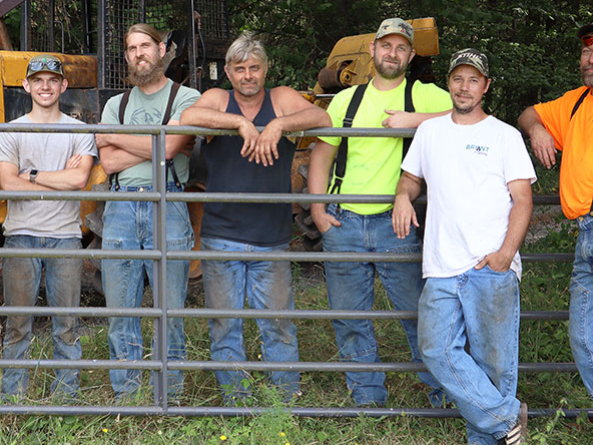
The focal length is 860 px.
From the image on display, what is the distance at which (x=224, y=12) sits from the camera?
8099mm

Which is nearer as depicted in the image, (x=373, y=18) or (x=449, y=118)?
(x=449, y=118)

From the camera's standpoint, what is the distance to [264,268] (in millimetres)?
4476

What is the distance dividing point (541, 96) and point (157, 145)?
15.3m

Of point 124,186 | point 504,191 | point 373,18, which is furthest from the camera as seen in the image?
point 373,18

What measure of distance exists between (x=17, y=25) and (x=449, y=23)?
25.1 ft

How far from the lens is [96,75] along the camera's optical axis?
723cm

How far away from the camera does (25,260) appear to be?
461 centimetres

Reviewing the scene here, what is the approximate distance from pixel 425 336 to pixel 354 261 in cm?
52

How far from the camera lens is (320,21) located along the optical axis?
14637 millimetres

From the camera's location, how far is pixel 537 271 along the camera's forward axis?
773cm

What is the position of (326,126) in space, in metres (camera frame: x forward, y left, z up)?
(4.27, -0.15, 0.47)

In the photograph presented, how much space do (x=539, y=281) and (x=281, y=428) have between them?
3.75 metres

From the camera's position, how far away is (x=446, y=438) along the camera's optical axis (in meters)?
4.28

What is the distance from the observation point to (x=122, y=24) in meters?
7.08

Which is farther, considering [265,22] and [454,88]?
[265,22]

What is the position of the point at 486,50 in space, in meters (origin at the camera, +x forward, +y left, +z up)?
(15.83, -3.46, 3.14)

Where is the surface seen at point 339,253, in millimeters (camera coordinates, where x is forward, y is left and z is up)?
(4261, -208, -149)

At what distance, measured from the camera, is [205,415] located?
4303mm

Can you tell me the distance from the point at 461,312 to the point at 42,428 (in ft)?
6.89

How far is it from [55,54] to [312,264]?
10.9 feet

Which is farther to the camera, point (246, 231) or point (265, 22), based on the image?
point (265, 22)

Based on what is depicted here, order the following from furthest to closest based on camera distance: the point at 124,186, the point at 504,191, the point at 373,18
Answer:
the point at 373,18, the point at 124,186, the point at 504,191
